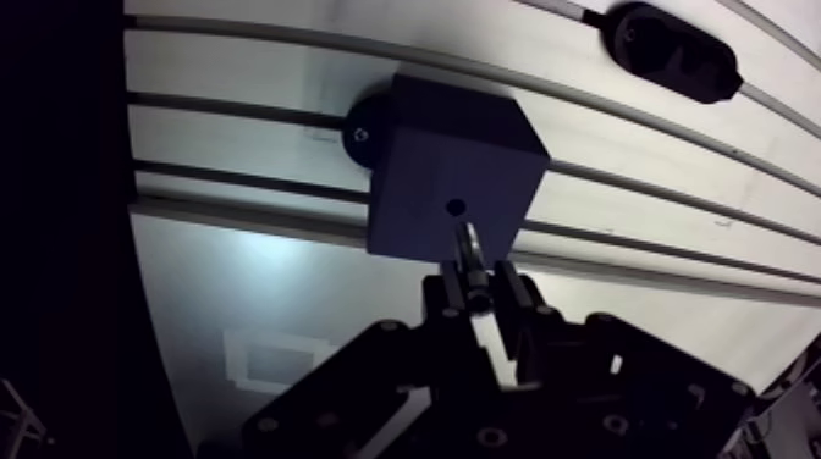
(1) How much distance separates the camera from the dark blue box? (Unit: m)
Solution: 0.208 meters.
